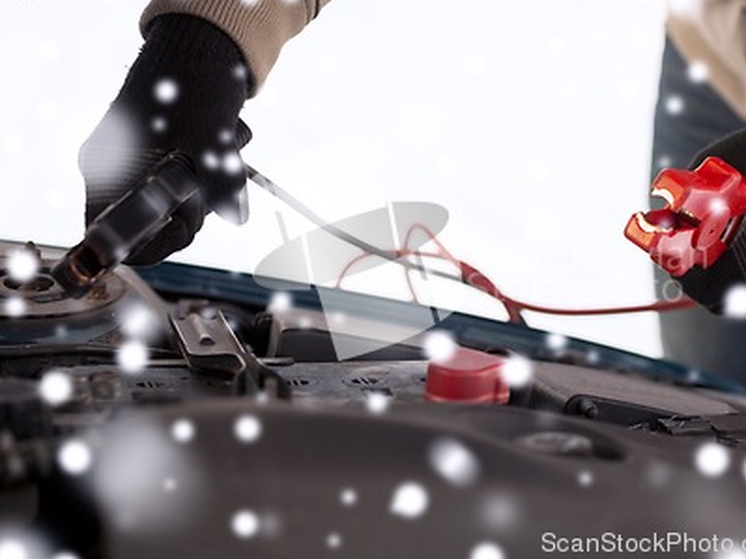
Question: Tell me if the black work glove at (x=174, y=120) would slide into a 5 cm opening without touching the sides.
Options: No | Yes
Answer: No

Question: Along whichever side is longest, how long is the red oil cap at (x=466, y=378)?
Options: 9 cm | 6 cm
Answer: 6 cm

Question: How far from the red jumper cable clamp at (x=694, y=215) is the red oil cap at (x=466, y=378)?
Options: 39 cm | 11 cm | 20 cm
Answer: 20 cm

